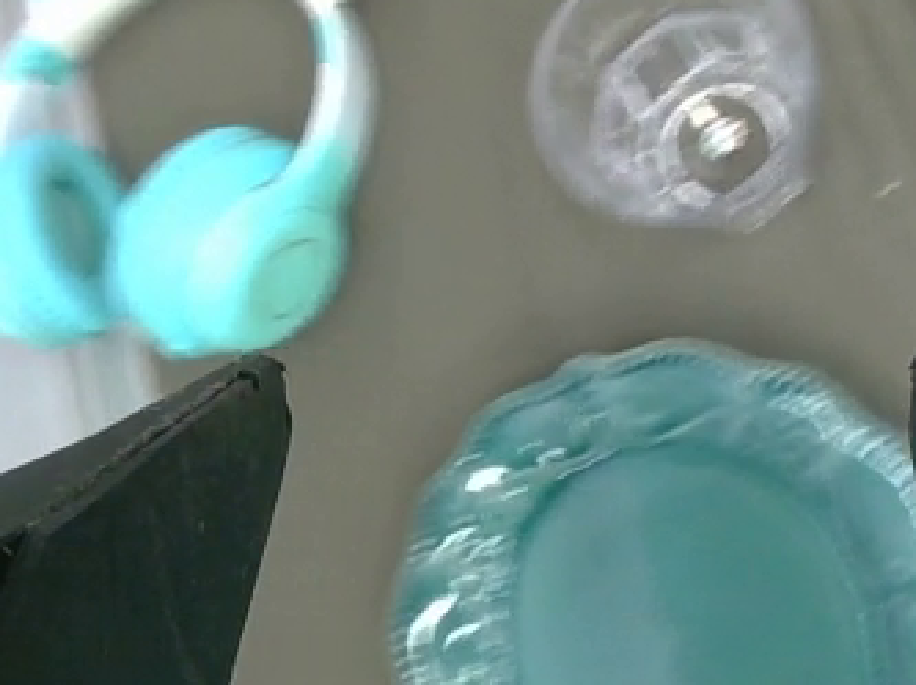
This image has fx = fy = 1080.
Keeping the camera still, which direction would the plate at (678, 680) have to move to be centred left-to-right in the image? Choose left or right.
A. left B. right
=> A. left
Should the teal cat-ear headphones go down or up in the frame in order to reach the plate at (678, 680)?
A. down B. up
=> A. down
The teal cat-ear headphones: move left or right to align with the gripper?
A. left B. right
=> B. right
